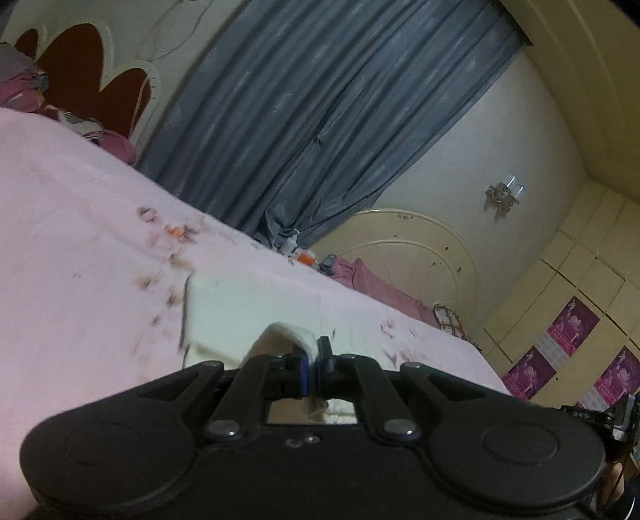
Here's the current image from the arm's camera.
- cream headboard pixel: (x=419, y=256)
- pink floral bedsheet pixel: (x=80, y=240)
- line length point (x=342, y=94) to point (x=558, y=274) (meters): 2.6
